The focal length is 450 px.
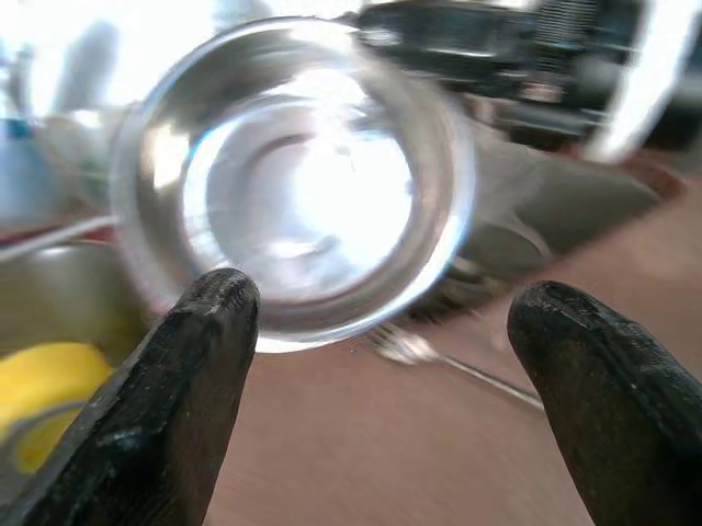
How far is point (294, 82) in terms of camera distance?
0.554ft

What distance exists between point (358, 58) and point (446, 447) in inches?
6.34

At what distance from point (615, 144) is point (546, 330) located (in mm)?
82

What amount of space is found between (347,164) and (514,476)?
0.462ft

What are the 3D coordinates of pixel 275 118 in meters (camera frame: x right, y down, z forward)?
(-0.031, -0.055, 0.172)

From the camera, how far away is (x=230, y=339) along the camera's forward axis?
0.262ft

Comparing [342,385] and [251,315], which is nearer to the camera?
[251,315]

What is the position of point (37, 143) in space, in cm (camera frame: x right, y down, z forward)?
(-28.2, -10.4, 39.0)

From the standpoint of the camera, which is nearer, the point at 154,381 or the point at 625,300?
the point at 154,381

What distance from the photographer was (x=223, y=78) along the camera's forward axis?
0.16 m

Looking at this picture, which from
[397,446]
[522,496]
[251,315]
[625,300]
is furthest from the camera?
[625,300]

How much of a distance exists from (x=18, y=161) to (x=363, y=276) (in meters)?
0.37

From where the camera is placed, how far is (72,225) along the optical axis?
0.41 meters

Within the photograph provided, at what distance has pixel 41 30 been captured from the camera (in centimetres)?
41.2

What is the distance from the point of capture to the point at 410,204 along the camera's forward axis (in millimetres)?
176

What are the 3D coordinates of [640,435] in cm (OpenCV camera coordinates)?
(4.0, 2.5, 6.1)

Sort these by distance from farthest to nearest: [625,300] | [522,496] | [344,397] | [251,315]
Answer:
[625,300] > [344,397] > [522,496] > [251,315]

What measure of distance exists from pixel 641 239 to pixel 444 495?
0.27 metres

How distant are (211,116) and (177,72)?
0.02 meters

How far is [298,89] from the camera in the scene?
17.0 centimetres

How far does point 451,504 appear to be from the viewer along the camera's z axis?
16.6 centimetres

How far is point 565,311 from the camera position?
8.3cm

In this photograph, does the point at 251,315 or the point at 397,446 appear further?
the point at 397,446
